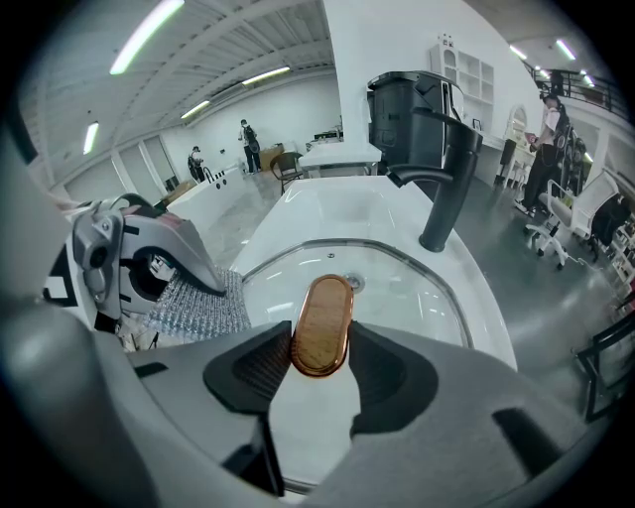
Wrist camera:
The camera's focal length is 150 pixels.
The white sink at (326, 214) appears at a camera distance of 410 millimetres.
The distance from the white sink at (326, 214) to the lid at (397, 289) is 281 millimetres.
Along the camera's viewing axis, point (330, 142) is 1519 millimetres out.
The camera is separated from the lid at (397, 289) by 190 millimetres.
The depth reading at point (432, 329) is 145 millimetres.
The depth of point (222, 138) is 3703 millimetres.
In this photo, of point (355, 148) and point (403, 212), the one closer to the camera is point (403, 212).
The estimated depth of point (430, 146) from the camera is 833 millimetres.
